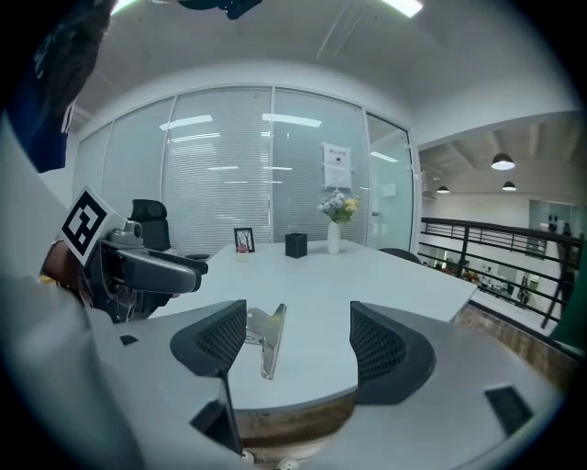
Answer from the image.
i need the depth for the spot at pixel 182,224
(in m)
The range from the camera to the spot at pixel 182,224 is 1.085 metres.
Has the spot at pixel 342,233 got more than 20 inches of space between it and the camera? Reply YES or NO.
YES
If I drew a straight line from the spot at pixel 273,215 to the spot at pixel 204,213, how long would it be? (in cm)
The estimated distance from the spot at pixel 204,213 to the spot at pixel 273,215 is 64.2 centimetres.
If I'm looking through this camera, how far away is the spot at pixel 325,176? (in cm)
The distance from the camera to the spot at pixel 325,176 is 130.4 centimetres.
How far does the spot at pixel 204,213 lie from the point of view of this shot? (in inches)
The z-distance from the camera to the spot at pixel 204,213 is 44.0 inches.
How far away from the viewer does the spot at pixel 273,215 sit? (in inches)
Looking through the camera, the spot at pixel 273,215 is about 49.6 inches away.
